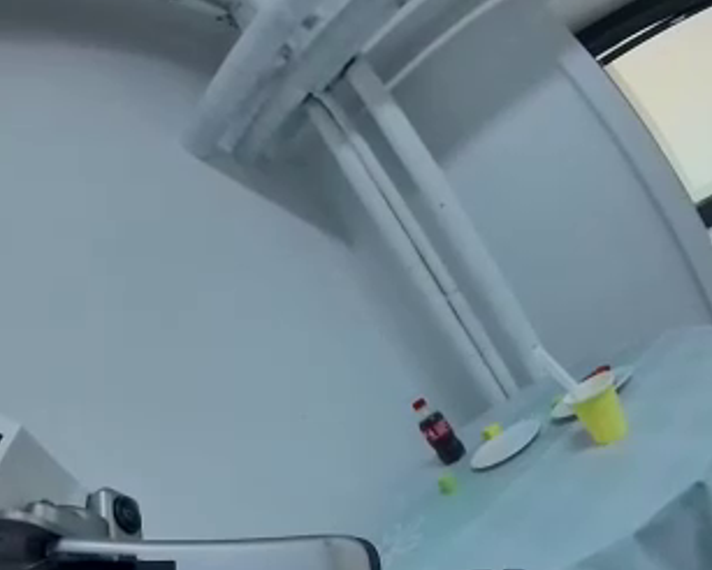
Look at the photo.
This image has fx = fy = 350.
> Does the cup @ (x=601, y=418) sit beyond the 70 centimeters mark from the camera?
No.
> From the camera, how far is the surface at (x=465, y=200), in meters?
1.225 meters.
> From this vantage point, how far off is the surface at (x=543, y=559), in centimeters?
21.3 centimeters.
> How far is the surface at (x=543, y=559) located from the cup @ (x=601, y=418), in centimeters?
19.6 centimeters.
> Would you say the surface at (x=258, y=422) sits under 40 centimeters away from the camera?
No.
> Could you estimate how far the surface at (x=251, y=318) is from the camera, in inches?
41.5 inches.
